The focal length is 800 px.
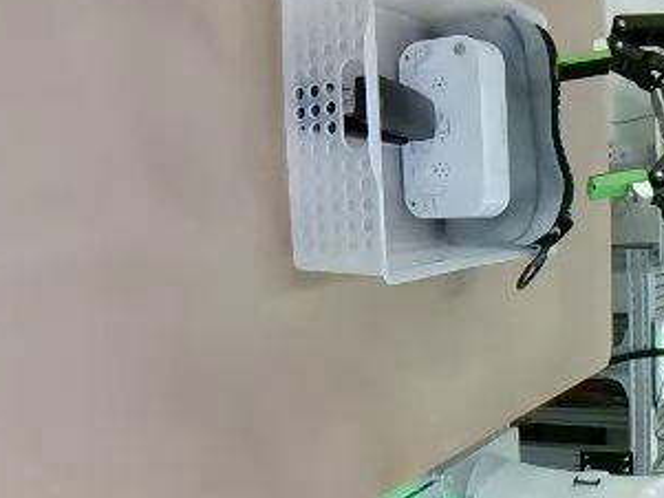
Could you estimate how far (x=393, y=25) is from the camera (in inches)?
24.08

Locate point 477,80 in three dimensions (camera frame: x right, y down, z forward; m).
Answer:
(0.103, -0.125, 0.571)

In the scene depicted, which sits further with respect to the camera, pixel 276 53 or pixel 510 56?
pixel 510 56

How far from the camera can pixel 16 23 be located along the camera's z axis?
347 millimetres

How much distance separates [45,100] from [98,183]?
51 mm

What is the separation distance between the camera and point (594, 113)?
1022 mm

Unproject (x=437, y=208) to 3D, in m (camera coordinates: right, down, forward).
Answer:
(0.079, -0.031, 0.600)

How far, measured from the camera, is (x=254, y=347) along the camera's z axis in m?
0.478

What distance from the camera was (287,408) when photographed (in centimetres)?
49.9

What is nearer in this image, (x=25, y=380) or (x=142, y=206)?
(x=25, y=380)

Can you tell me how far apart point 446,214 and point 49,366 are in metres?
0.333

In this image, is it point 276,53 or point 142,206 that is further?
point 276,53

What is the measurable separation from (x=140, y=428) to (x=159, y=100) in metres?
0.172

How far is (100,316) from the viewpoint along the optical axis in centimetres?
38.6

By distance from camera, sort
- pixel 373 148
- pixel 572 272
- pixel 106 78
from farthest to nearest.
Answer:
1. pixel 572 272
2. pixel 373 148
3. pixel 106 78

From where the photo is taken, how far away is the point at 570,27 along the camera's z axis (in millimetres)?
942

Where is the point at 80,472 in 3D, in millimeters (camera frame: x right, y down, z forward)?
(-126, 104, 369)

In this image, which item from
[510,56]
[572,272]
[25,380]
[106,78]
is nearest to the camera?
[25,380]

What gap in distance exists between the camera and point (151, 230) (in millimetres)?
416

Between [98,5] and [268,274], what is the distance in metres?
0.193

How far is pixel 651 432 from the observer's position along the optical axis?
1.959m

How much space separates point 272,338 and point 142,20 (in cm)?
20.4

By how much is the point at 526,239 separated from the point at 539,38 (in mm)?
164
